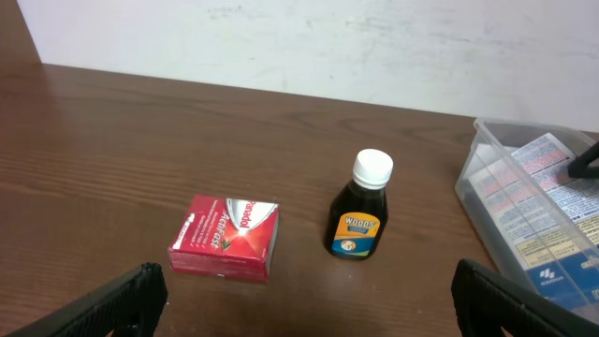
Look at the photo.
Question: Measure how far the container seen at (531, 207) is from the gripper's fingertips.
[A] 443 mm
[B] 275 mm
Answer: [B] 275 mm

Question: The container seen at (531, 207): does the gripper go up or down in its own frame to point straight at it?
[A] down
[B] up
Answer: [A] down

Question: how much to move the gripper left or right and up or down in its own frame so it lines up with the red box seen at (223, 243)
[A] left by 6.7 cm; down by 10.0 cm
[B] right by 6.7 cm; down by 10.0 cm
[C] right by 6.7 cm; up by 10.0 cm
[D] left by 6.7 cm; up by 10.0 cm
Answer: [A] left by 6.7 cm; down by 10.0 cm

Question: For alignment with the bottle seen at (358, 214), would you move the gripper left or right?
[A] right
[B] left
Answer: [A] right

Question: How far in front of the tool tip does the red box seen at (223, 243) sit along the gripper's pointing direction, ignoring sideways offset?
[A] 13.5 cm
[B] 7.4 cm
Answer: [A] 13.5 cm

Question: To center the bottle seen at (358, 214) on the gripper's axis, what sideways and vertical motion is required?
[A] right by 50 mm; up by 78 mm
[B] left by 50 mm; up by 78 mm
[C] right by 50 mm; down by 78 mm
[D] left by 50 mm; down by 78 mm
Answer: [C] right by 50 mm; down by 78 mm

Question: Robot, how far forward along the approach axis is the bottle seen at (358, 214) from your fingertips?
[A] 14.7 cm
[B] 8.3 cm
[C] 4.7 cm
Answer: [A] 14.7 cm

